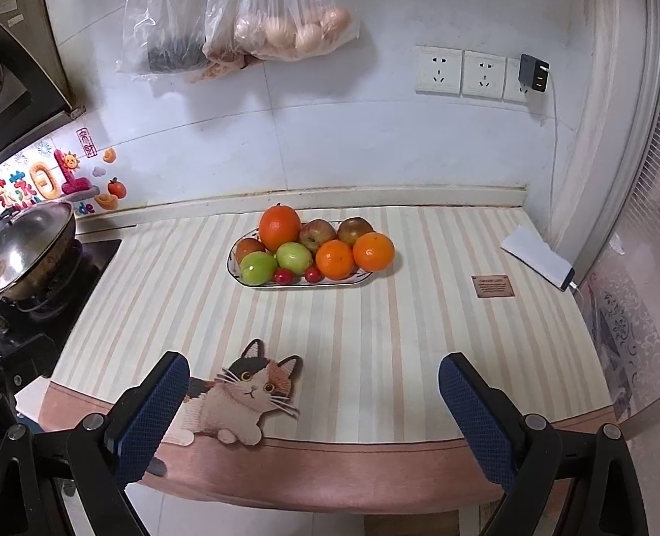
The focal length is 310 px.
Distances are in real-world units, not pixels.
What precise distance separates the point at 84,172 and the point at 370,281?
758 millimetres

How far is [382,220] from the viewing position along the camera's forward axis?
0.639m

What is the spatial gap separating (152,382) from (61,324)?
677mm

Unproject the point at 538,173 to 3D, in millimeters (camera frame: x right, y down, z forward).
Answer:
(487, -216, 588)

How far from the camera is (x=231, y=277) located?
56.0cm

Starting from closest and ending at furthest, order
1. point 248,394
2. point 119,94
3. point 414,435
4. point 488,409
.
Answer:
point 488,409 → point 414,435 → point 248,394 → point 119,94

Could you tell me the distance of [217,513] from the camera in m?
0.833

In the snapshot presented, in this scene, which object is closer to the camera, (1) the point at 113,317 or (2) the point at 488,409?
(2) the point at 488,409

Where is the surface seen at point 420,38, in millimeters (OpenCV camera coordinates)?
(161, -389, 416)

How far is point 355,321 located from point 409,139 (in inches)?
14.40

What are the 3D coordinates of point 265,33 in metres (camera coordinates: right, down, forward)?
(-0.087, -0.338, 0.353)

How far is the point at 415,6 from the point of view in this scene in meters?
0.371

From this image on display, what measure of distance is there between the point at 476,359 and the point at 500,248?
0.258 meters

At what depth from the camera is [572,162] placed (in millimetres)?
458

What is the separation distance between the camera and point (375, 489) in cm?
30.2

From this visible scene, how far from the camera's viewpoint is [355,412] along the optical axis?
0.376 metres

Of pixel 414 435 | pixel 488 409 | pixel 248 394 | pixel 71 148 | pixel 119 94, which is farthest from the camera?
pixel 71 148

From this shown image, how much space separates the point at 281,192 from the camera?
0.666 m

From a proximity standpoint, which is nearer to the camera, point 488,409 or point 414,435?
point 488,409

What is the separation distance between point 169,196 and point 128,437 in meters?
0.734

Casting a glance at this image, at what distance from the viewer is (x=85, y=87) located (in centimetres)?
44.1

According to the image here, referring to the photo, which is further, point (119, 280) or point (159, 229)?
point (159, 229)

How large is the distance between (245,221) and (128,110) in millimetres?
372
